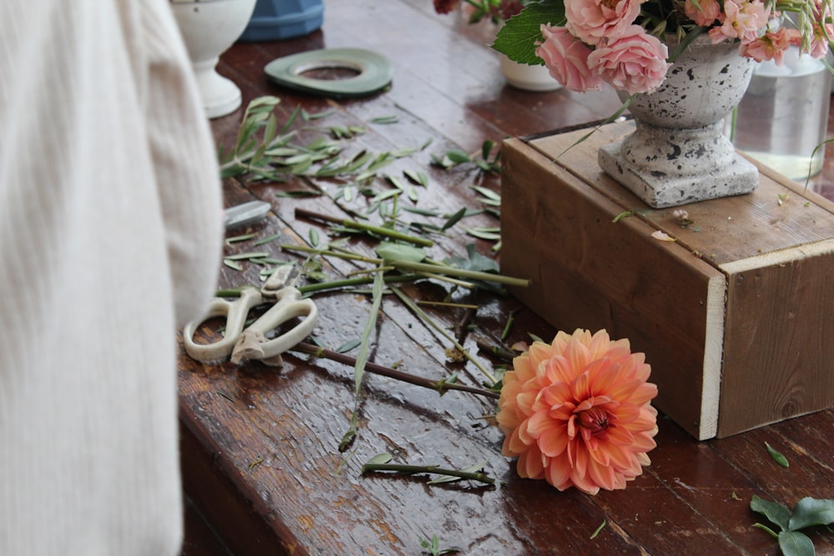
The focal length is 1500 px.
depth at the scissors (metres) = 1.099
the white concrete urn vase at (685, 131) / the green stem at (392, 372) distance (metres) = 0.265
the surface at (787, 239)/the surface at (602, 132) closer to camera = surface at (787, 239)
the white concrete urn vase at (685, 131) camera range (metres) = 1.027
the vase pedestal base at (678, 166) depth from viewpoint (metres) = 1.029
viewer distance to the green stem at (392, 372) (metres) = 1.065
